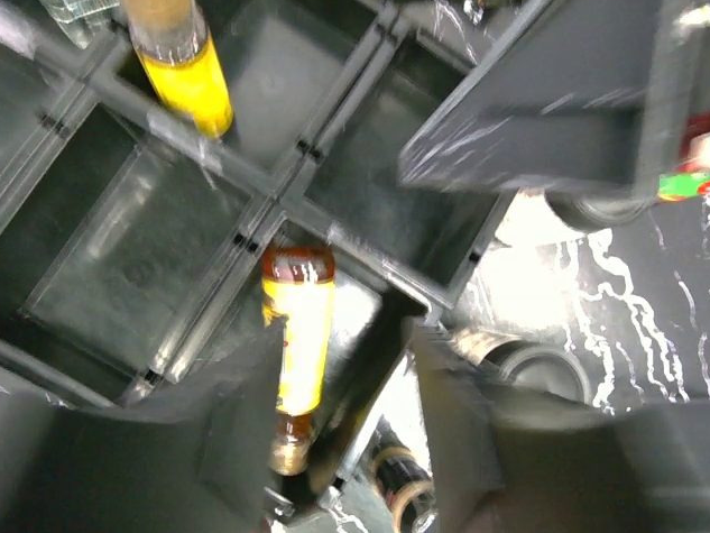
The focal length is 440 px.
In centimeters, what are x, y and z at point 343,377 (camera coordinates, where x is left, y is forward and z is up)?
(0.8, 32.7, -8.3)

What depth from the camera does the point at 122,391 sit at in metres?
0.297

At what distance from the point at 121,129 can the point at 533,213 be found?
0.899 ft

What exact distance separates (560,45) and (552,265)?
273mm

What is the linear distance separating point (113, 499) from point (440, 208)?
0.319 metres

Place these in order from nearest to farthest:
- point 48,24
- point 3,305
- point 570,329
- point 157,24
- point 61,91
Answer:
point 157,24 < point 61,91 < point 3,305 < point 48,24 < point 570,329

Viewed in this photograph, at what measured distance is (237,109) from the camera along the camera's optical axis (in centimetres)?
32.5

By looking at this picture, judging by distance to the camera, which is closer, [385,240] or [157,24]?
[157,24]

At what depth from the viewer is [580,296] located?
14.29 inches

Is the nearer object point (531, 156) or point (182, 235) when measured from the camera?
point (531, 156)

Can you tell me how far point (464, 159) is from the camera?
14.0 centimetres

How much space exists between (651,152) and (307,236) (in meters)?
0.195

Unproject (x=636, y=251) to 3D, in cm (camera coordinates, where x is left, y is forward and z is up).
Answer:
(-24.3, 37.3, 1.3)

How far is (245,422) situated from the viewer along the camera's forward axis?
3.29 inches

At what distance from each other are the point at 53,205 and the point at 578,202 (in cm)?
30.4

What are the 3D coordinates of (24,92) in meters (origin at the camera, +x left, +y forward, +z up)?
(0.232, 0.305, 0.122)

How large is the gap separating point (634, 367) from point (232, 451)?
1.294ft

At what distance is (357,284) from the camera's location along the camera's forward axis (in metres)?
0.332

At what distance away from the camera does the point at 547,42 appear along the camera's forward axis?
0.389ft

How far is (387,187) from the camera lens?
13.28 inches

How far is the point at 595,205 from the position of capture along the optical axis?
248 mm

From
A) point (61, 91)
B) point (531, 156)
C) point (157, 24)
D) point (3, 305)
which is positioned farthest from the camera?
point (3, 305)

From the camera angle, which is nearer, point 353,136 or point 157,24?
point 157,24
